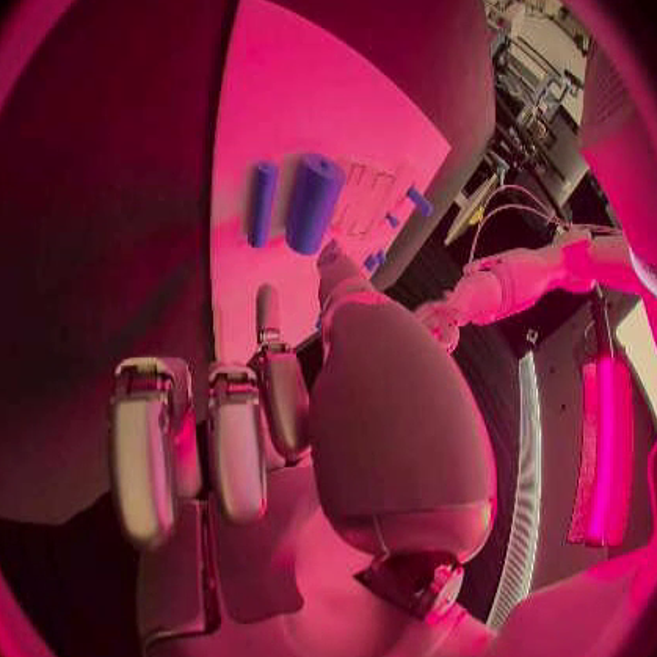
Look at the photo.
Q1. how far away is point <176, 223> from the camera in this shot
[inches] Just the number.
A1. 3.9

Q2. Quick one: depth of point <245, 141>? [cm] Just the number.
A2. 9.6

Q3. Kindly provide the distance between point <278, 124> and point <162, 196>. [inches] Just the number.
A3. 2.9

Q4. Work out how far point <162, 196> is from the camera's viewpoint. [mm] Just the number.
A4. 83

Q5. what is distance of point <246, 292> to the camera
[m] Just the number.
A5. 0.192

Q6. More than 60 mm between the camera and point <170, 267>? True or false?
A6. true

